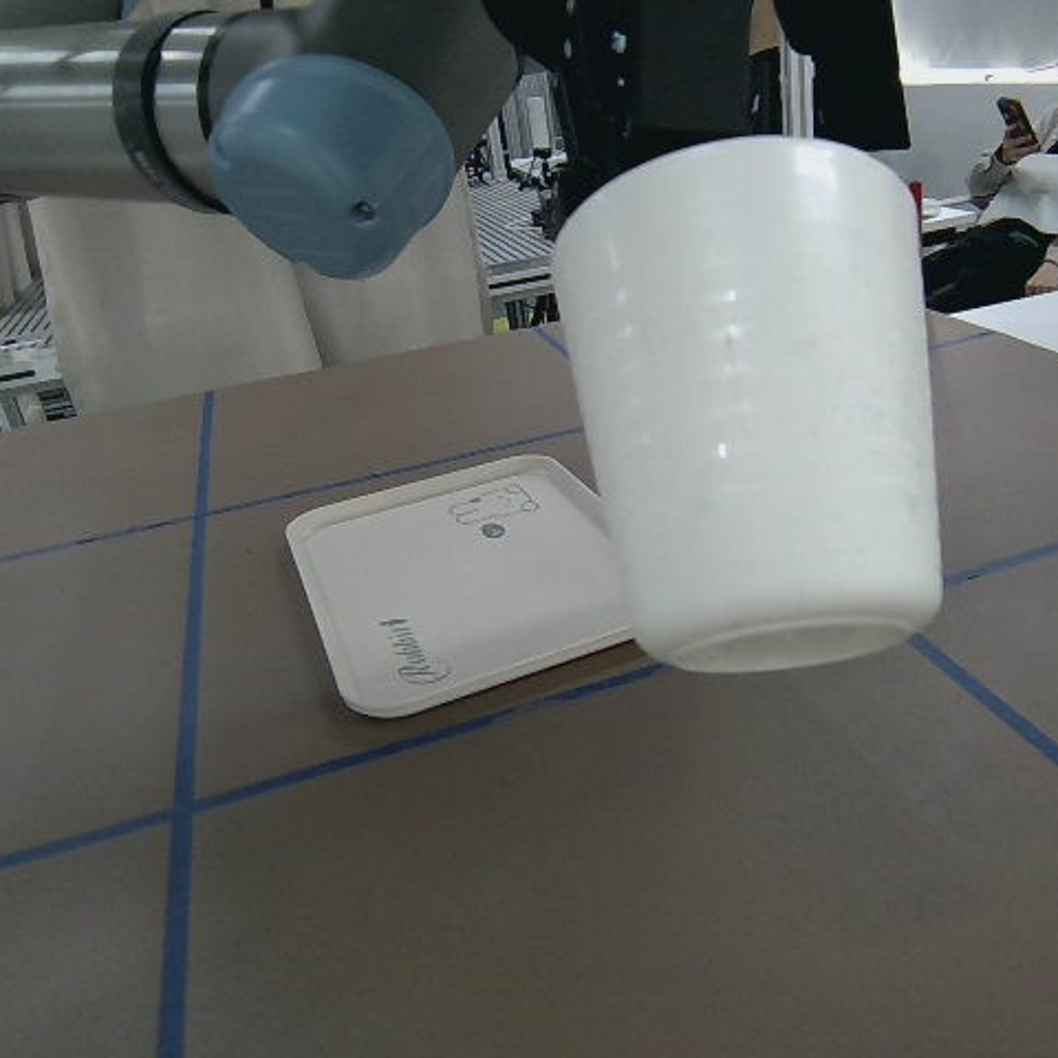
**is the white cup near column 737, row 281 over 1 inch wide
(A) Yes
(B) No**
A

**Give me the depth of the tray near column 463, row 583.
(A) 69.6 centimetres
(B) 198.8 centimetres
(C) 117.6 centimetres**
A

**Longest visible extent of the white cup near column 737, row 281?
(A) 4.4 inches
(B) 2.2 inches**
A

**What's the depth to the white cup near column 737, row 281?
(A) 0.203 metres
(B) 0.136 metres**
A

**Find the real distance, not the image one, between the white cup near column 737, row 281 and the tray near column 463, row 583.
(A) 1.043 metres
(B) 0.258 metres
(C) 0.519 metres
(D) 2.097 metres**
C

